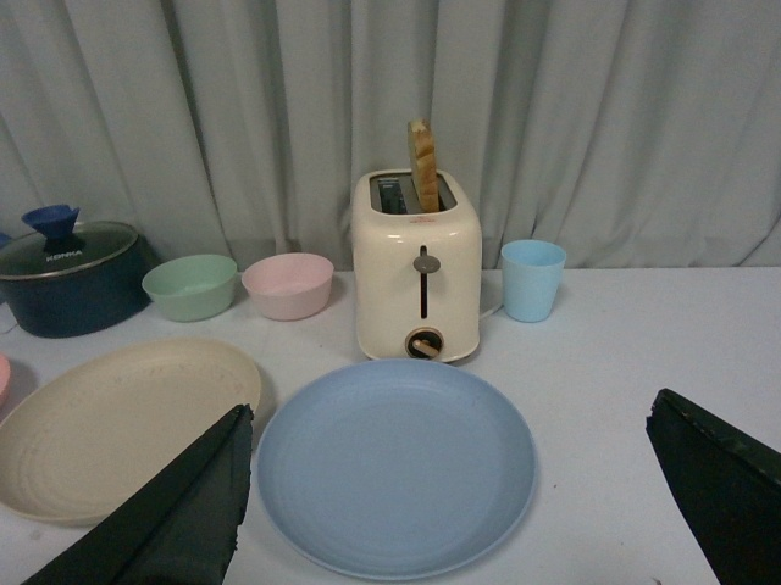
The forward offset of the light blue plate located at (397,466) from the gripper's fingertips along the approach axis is 0.206 metres.
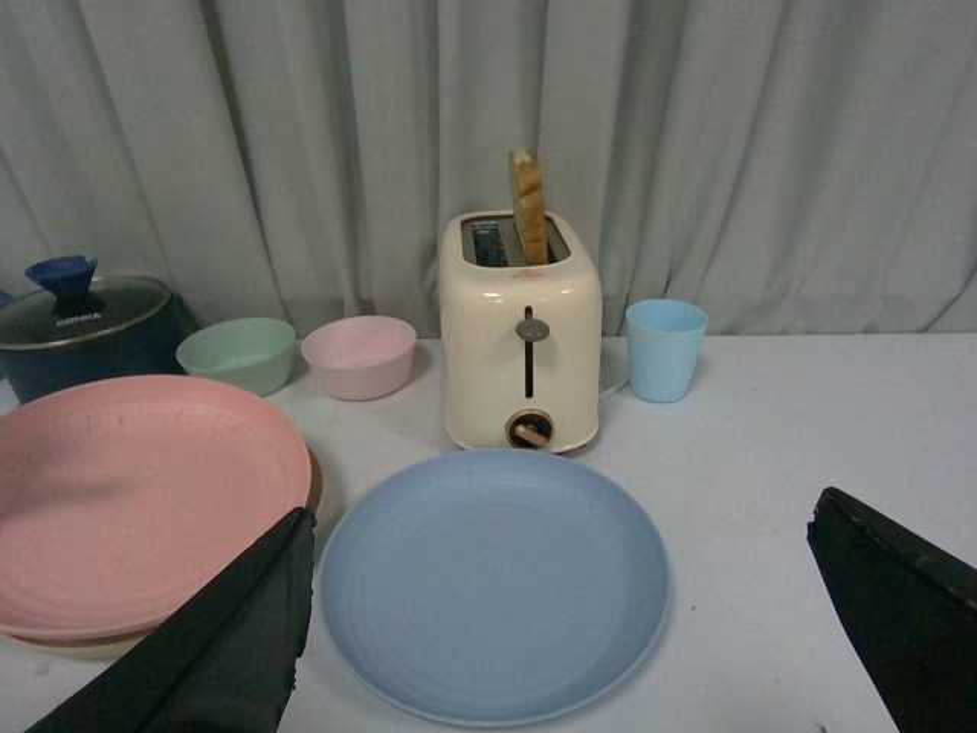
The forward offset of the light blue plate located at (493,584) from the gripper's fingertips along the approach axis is 0.205 metres.
